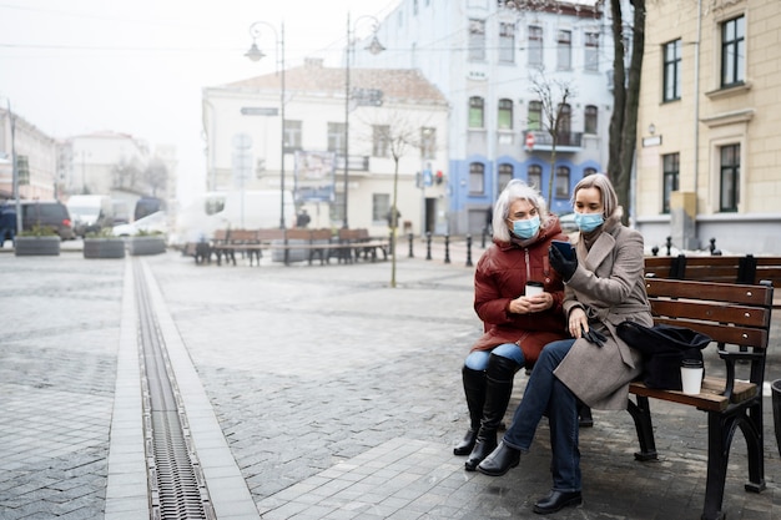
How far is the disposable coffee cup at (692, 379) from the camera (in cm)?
374.4
